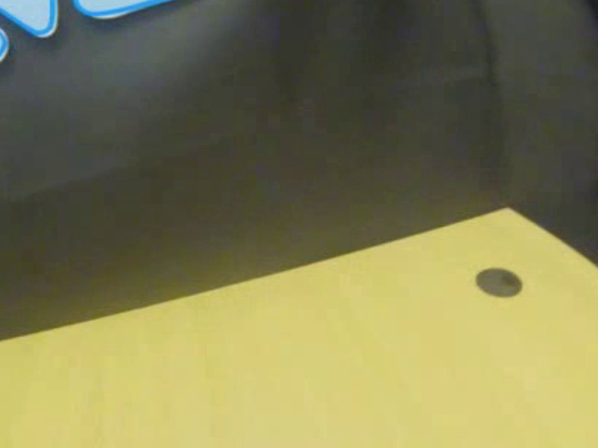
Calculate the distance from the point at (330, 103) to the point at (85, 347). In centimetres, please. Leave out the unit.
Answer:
41
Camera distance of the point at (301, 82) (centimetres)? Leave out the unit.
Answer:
49
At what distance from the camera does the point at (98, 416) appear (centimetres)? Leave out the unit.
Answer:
35
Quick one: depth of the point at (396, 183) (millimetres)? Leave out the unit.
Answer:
567
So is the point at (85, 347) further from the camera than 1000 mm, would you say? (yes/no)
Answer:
No
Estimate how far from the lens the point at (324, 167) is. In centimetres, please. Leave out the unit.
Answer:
54
